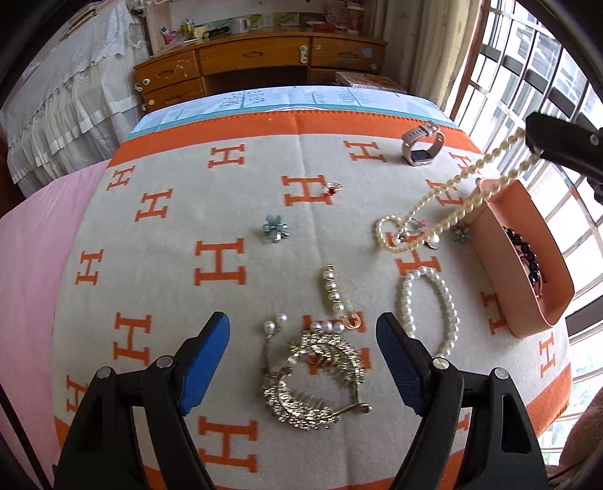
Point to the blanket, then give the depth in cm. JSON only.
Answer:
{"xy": [226, 211], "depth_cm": 21.5}

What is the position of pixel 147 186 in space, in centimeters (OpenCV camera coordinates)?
(-19.3, -8.8, 23.8)

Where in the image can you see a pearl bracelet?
(430,309)

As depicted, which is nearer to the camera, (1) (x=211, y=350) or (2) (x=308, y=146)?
(1) (x=211, y=350)

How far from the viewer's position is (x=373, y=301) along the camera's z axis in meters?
0.17

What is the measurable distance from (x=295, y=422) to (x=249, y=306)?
9.3cm

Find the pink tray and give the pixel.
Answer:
(501, 241)

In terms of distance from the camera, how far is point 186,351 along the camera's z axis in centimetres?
7.8

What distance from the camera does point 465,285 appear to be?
0.18m

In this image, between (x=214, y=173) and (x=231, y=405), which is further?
(x=214, y=173)

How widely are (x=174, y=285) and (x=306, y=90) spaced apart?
0.42 meters

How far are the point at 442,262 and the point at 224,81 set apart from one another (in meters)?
1.19

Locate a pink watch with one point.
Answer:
(420,145)

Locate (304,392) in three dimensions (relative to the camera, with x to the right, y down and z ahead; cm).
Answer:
(0.3, 9.5, 14.1)

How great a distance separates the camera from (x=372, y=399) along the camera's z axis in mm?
137

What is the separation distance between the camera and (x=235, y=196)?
225 millimetres

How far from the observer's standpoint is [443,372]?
0.205 feet

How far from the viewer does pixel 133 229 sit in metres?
0.21

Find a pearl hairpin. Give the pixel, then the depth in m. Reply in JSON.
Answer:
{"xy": [334, 294], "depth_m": 0.172}

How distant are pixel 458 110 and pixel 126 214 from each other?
1118 millimetres

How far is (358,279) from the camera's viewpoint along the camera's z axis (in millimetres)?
182

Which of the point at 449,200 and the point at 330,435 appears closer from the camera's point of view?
the point at 330,435

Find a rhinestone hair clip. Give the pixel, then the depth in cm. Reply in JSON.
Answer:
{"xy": [317, 381], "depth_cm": 14.5}
